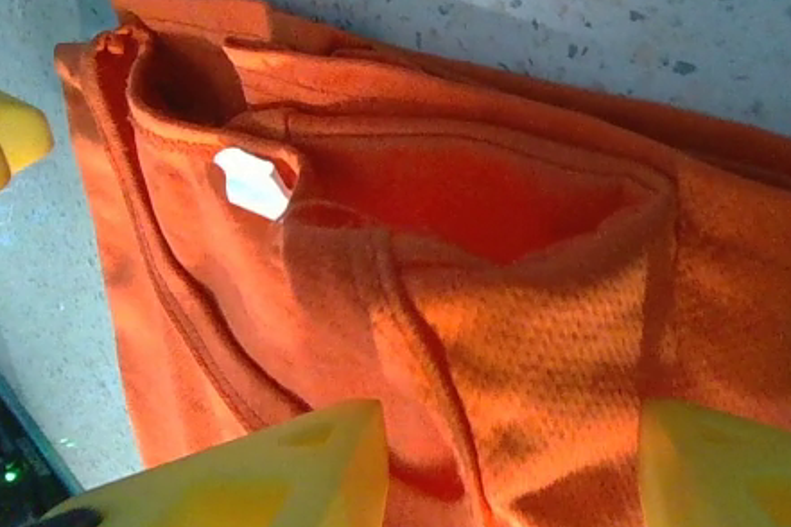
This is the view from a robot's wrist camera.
- Seen from the wrist camera, if a straight sideways move brings the gripper against the white tag located at [257, 189], which side of the white tag located at [257, 189], left or right, stays untouched?
- Left
- If the gripper and the white tag located at [257, 189] were listed in the camera's left-to-right order, would the white tag located at [257, 189] come first?
- Yes
